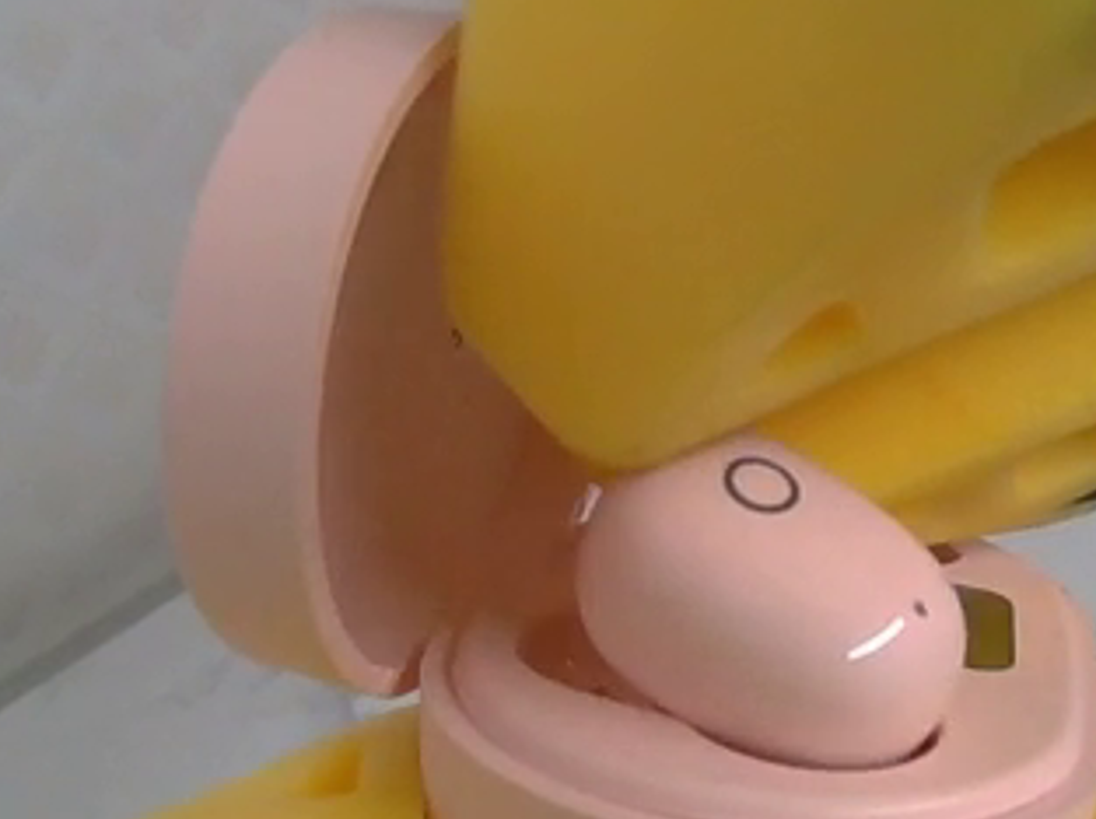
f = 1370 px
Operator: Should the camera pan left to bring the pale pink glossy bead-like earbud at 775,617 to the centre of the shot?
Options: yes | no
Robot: no
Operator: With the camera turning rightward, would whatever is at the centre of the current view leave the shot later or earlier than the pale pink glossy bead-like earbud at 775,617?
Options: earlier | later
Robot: earlier
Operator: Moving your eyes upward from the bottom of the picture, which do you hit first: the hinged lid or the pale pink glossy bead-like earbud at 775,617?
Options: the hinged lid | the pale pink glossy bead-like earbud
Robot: the pale pink glossy bead-like earbud
